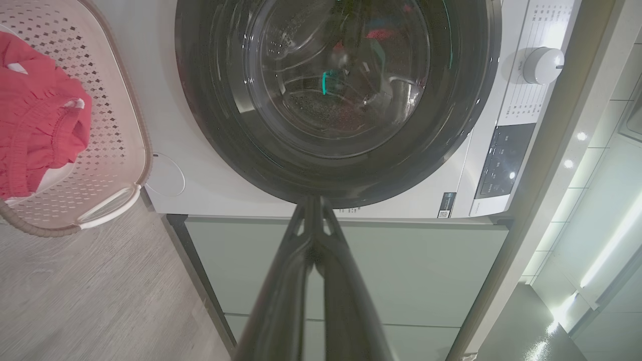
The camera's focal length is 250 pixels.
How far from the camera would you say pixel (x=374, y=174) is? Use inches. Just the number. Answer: 18.6
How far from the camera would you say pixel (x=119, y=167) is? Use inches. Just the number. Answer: 17.3
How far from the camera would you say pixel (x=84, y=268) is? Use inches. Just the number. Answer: 18.5
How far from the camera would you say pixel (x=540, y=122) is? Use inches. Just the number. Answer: 17.6
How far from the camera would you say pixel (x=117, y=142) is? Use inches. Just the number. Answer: 17.2
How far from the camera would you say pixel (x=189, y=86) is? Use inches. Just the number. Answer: 16.1
